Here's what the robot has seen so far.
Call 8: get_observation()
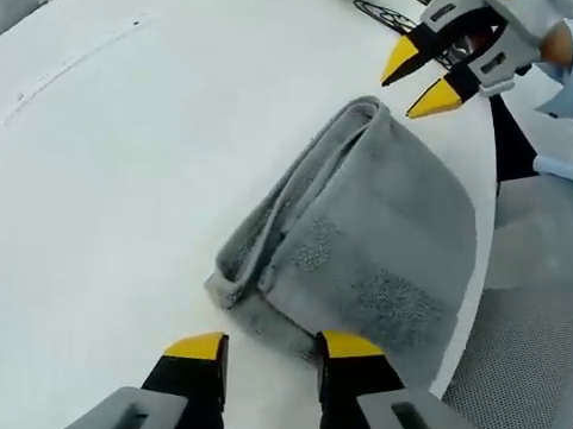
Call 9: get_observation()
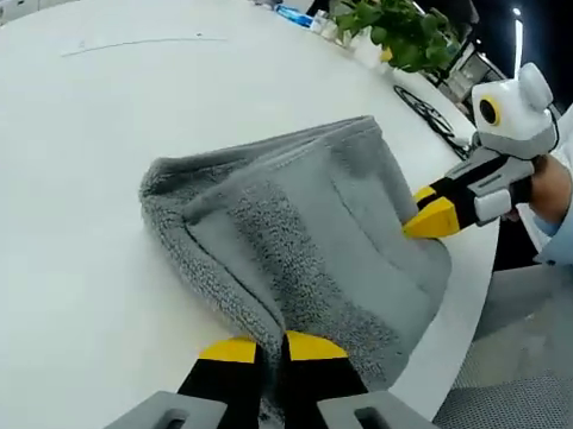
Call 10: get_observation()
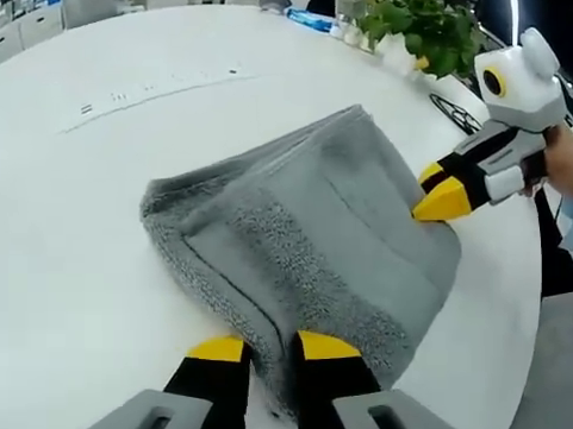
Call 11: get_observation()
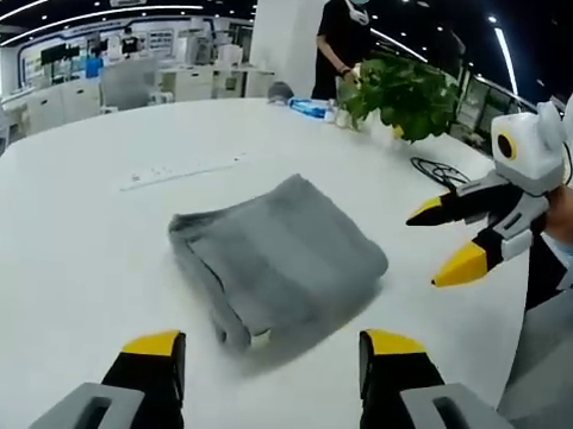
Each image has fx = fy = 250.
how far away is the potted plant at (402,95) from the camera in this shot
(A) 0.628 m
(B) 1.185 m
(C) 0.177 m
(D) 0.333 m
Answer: (A) 0.628 m
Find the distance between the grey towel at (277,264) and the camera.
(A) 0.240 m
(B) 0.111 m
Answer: (A) 0.240 m
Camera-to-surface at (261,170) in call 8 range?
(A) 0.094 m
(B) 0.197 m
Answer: (B) 0.197 m
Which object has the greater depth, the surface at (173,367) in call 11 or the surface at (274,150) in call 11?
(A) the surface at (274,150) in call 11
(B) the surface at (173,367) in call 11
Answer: (A) the surface at (274,150) in call 11
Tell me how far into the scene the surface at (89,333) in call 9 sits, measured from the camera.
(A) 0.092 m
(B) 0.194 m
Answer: (A) 0.092 m
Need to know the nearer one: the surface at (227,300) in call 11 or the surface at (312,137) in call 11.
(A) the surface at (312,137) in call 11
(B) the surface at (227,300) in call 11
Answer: (B) the surface at (227,300) in call 11
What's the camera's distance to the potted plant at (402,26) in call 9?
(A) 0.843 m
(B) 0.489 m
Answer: (B) 0.489 m
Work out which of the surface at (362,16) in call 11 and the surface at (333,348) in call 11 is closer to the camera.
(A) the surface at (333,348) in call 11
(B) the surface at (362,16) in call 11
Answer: (A) the surface at (333,348) in call 11
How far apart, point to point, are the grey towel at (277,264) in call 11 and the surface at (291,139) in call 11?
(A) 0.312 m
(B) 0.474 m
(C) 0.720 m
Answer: (B) 0.474 m
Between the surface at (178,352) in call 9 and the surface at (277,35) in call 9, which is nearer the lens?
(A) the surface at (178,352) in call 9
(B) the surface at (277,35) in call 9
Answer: (A) the surface at (178,352) in call 9
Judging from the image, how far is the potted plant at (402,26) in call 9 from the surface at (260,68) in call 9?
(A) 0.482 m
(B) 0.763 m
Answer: (A) 0.482 m
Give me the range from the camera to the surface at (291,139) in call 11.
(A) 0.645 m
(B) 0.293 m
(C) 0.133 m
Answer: (A) 0.645 m
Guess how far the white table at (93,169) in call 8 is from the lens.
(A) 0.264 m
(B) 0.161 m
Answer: (B) 0.161 m
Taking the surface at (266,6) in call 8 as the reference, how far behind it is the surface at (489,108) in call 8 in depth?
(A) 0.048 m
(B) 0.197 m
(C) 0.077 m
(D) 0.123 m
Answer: (D) 0.123 m
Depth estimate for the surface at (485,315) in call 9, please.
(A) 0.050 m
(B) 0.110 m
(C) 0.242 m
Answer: (C) 0.242 m
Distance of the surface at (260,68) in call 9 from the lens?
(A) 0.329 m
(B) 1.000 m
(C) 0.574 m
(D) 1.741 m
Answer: (A) 0.329 m
